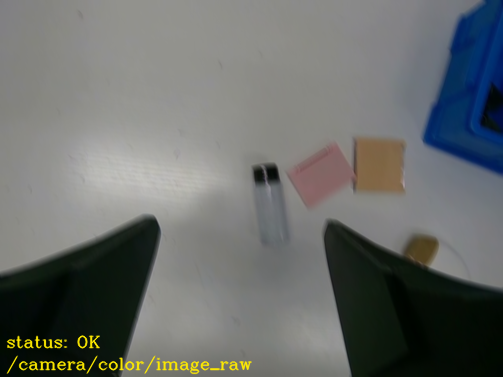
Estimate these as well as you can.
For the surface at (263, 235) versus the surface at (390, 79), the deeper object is the surface at (390, 79).
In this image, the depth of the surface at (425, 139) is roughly 15.8 inches.
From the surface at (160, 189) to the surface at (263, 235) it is 5.2 inches.
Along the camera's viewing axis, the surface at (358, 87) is 15.6 inches out.
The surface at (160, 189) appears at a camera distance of 14.1 inches.
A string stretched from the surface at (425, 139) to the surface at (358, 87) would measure 4.4 inches.
